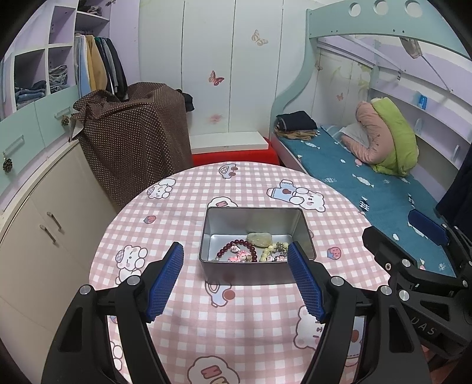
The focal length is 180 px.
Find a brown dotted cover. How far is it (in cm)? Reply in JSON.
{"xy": [135, 138], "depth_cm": 71.9}
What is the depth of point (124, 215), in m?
0.343
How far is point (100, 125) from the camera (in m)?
0.647
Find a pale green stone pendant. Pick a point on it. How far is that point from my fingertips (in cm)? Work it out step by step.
Where the fingertips would meet: at (236, 245), depth ~ 13.1 cm
Pale green stone pendant: at (259, 239), depth ~ 29.6 cm
Ahead = object depth - fingertip depth = 29.6 - 13.1 = 16.5 cm
Right of the fingertips ~ 3.7 cm
Down from the fingertips ~ 3.3 cm
Straight-line distance = sqrt(ahead**2 + right**2 + down**2) = sqrt(16.5**2 + 3.7**2 + 3.3**2) = 17.2 cm
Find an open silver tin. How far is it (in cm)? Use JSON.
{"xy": [253, 215], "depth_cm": 28.0}
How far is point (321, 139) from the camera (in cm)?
143.3
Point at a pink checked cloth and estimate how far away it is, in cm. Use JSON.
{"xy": [183, 224], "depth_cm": 33.2}
